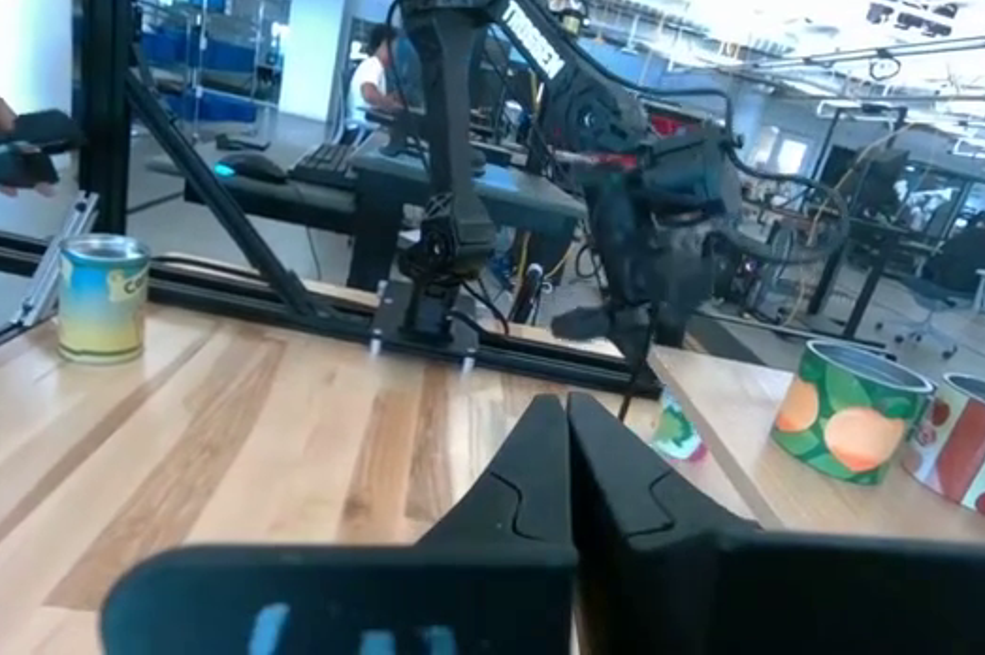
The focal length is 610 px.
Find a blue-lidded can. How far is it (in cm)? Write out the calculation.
Location: (102, 258)
Edge pixels: (100, 363), (106, 235)
Size in pixels = √((106 − 100)² + (363 − 235)²) = 128 px
Real size ≈ 11.3 cm
Depth = focal length × real size ÷ size in pixels = 610 × 11.3 ÷ 128 = 53.9 cm
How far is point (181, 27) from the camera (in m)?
4.114
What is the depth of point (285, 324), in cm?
69.9
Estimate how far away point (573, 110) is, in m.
0.553
